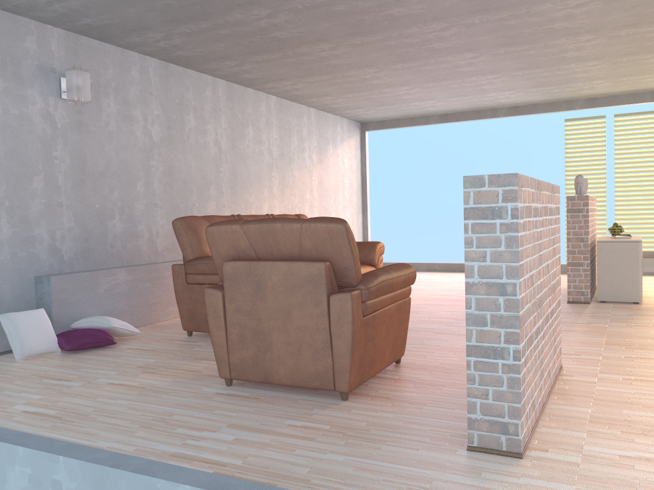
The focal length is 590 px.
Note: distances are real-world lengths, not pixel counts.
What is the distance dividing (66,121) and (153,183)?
3.40 ft

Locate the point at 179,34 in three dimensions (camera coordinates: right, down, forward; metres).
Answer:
(-1.23, -1.75, 4.91)

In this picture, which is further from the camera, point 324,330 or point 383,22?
point 383,22

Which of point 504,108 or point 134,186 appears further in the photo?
point 504,108

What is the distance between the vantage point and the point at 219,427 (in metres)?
2.60

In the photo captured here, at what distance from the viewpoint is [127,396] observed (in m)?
3.13

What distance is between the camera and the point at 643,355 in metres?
3.65

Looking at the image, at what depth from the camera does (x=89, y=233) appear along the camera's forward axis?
4921mm

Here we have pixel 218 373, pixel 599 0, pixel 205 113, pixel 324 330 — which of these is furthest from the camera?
pixel 205 113

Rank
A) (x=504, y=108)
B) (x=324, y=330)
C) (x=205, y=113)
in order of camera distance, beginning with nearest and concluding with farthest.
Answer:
1. (x=324, y=330)
2. (x=205, y=113)
3. (x=504, y=108)

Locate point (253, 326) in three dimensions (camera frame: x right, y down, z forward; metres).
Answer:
(-0.38, 0.42, 3.08)

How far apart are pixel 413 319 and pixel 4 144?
3503 millimetres

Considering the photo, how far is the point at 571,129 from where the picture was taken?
8.38 metres

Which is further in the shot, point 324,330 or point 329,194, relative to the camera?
point 329,194

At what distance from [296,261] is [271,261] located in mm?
143

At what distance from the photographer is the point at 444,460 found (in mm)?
2188

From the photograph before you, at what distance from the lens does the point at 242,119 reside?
6.87 meters

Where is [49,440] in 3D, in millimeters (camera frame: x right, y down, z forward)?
(-1003, 708, 2135)

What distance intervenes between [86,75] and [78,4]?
628 millimetres

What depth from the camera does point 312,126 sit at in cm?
836

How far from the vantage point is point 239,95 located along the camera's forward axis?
6.81m

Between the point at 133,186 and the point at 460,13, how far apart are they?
10.4 ft

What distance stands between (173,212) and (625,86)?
582 centimetres
